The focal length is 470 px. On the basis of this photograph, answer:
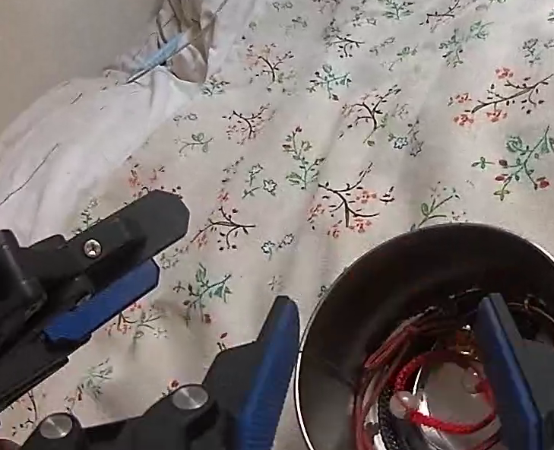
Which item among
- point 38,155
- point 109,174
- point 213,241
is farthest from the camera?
point 38,155

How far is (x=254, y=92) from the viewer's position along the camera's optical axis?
0.469m

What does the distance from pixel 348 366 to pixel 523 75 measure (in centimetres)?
18.9

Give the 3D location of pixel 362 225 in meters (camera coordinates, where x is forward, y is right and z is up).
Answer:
(0.241, 0.044, 0.000)

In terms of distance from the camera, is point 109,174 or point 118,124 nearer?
point 109,174

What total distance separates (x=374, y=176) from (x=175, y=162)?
8.33 inches

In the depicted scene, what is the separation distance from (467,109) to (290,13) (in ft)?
1.147

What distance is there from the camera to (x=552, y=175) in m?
0.180

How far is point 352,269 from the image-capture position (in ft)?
0.559

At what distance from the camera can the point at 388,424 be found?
152 mm

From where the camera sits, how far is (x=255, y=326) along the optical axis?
0.270 meters

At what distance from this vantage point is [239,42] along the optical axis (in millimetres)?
510

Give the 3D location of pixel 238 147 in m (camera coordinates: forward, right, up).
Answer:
(0.421, -0.036, 0.069)

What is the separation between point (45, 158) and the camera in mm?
471

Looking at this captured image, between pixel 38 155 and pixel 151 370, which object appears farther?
pixel 38 155

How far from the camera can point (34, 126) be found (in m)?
0.552

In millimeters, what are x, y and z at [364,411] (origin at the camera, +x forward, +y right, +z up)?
(155, 28, -67)

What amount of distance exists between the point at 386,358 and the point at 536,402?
96 mm

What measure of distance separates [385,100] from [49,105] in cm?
48.5

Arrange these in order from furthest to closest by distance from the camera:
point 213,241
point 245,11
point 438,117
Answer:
point 245,11 > point 213,241 > point 438,117

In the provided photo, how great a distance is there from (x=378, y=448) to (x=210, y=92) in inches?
16.24

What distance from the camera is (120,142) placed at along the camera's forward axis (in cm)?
46.4

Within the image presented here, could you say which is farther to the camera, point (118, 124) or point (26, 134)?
point (26, 134)
